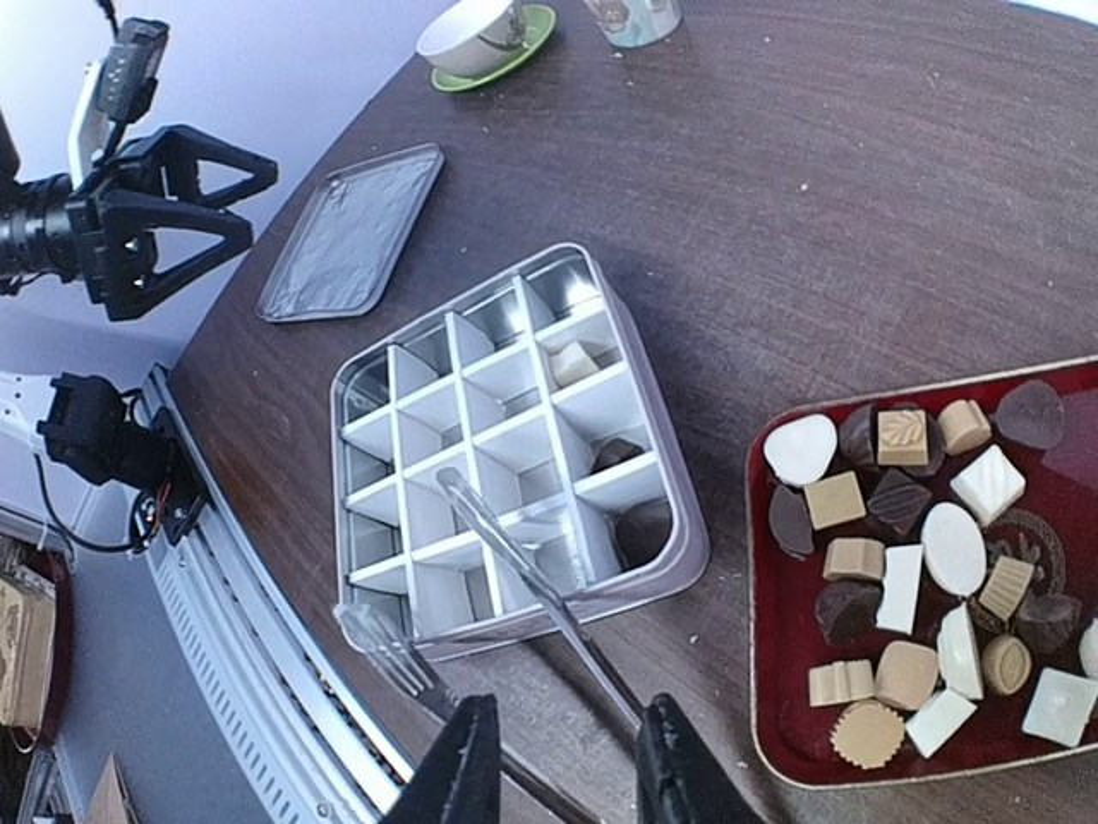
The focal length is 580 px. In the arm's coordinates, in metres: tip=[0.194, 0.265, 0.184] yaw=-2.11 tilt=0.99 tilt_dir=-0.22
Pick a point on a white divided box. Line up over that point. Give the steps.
White divided box: at (458, 393)
Where the gripper would land: (736, 696)
Error right in the picture ~ -0.115 m
Error up in the picture ~ 0.157 m
Picture right, in the arm's axes = (cos(yaw), sin(yaw)) = (cos(-2.11), sin(-2.11)) = (-0.513, -0.858)
Picture up, in the arm's axes = (-sin(yaw), cos(yaw)) = (0.858, -0.513)
Move = error right * picture right + error up * picture up = -0.115 * (-0.513, -0.858) + 0.157 * (0.858, -0.513) = (0.194, 0.018) m
Target = tip + move = (0.194, 0.265) + (0.194, 0.018) = (0.388, 0.283) m
Distance to move = sqrt(0.194**2 + 0.018**2) = 0.195 m
Lined up before the move (within 0.02 m)? 0.195 >= 0.02, so no
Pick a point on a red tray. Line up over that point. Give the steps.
Red tray: at (1050, 527)
Where the gripper would land: (736, 696)
Error right in the picture ~ 0.156 m
Error up in the picture ~ 0.045 m
Picture right, in the arm's axes = (cos(yaw), sin(yaw)) = (cos(-2.11), sin(-2.11)) = (-0.513, -0.858)
Picture up, in the arm's axes = (-sin(yaw), cos(yaw)) = (0.858, -0.513)
Move = error right * picture right + error up * picture up = 0.156 * (-0.513, -0.858) + 0.045 * (0.858, -0.513) = (-0.041, -0.157) m
Target = tip + move = (0.194, 0.265) + (-0.041, -0.157) = (0.153, 0.108) m
Distance to move = sqrt((-0.041)**2 + (-0.157)**2) = 0.162 m
Lined up before the move (within 0.02 m)? 0.162 >= 0.02, so no
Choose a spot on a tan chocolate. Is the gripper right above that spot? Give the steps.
Tan chocolate: at (832, 498)
Where the gripper would land: (736, 696)
Error right in the picture ~ 0.055 m
Error up in the picture ~ 0.077 m
Picture right, in the arm's axes = (cos(yaw), sin(yaw)) = (cos(-2.11), sin(-2.11)) = (-0.513, -0.858)
Picture up, in the arm's axes = (-sin(yaw), cos(yaw)) = (0.858, -0.513)
Move = error right * picture right + error up * picture up = 0.055 * (-0.513, -0.858) + 0.077 * (0.858, -0.513) = (0.038, -0.087) m
Target = tip + move = (0.194, 0.265) + (0.038, -0.087) = (0.232, 0.178) m
Distance to move = sqrt(0.038**2 + (-0.087)**2) = 0.095 m
Lined up (within 0.02 m)? 0.095 >= 0.02, so no
